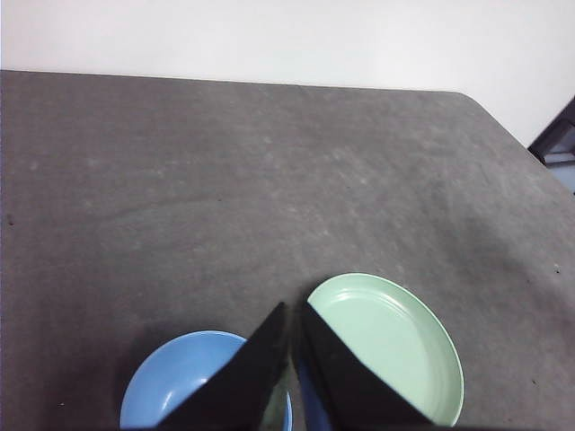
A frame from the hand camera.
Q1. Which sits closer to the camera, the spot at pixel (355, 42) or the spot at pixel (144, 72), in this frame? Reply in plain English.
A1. the spot at pixel (144, 72)

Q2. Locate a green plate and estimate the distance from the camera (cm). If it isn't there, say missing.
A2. (395, 345), 48.9 centimetres

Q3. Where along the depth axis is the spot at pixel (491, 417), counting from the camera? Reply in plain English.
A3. The depth is 47.2 centimetres.

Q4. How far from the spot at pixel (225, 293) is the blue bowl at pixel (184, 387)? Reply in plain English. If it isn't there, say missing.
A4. Roughly 11.2 centimetres in a straight line.

